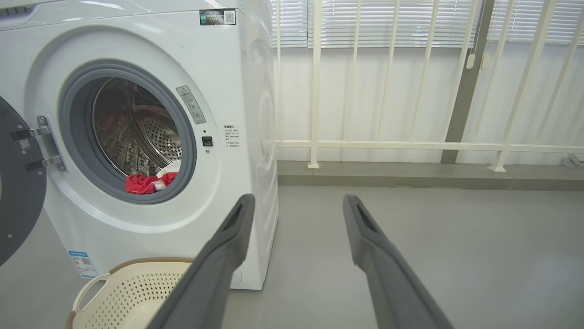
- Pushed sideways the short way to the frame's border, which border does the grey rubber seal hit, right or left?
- left
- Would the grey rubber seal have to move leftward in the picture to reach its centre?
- no
